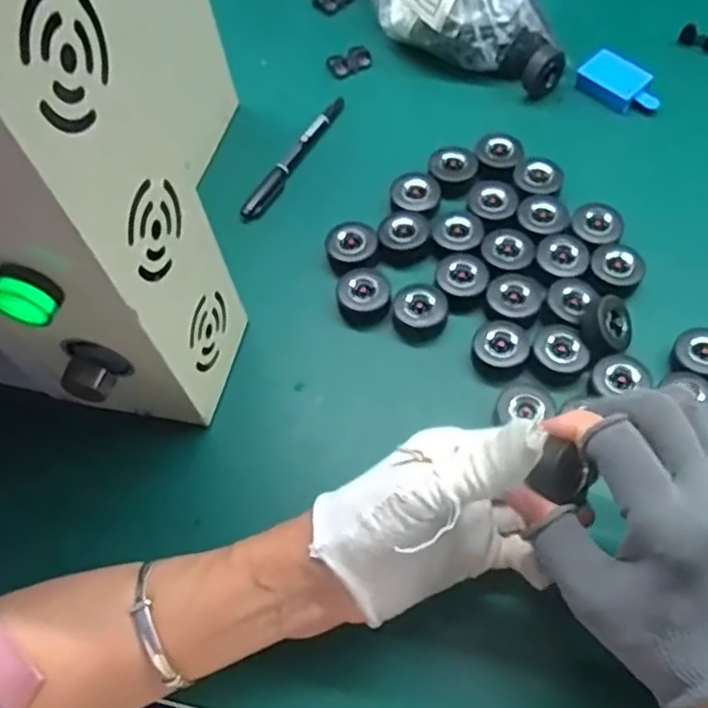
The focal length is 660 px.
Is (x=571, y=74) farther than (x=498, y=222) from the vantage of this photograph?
Yes

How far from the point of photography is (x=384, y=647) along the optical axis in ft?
1.131

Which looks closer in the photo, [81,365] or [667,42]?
[81,365]

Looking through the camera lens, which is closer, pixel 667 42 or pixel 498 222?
pixel 498 222

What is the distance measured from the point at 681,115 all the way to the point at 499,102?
15.0cm

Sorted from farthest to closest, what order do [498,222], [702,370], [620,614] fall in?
[498,222] > [702,370] > [620,614]

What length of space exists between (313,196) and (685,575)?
15.10 inches

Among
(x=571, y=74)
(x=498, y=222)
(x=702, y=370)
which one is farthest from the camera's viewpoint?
(x=571, y=74)

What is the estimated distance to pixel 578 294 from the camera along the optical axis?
0.437 metres

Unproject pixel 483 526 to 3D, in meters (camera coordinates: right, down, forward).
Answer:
(0.069, 0.092, 0.339)

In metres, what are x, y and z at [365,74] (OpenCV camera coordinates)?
(0.012, -0.237, 0.587)

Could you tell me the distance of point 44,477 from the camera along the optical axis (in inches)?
16.88

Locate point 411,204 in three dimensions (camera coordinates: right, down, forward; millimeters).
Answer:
(44, -108, 494)

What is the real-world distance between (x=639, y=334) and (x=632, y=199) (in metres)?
0.126

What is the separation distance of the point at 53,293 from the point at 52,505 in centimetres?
17.7

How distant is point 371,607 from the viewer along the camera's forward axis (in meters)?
0.308

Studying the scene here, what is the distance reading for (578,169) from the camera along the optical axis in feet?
1.753

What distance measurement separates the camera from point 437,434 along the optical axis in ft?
1.123

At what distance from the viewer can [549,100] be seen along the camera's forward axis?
559 mm

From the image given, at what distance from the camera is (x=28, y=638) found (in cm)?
30.4

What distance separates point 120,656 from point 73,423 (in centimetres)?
17.5

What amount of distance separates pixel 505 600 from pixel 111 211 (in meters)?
0.275

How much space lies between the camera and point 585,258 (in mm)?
455
